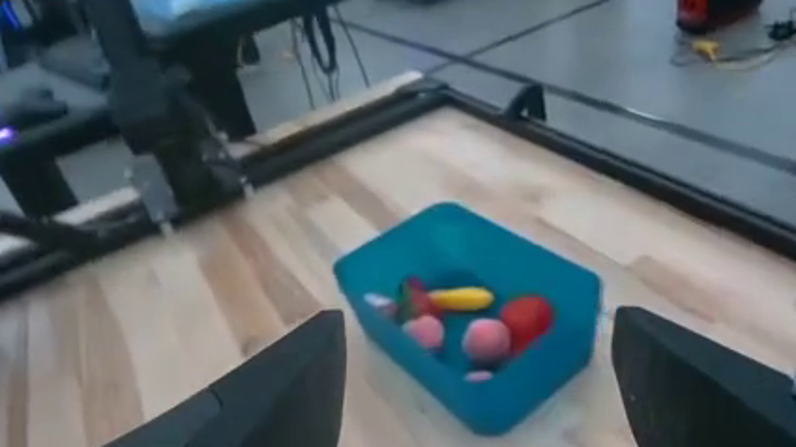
**Question:** Is the fingertip distance to the teal tupperware near [467, 335] shorter than 20 centimeters? Answer yes or no.
**Answer:** no

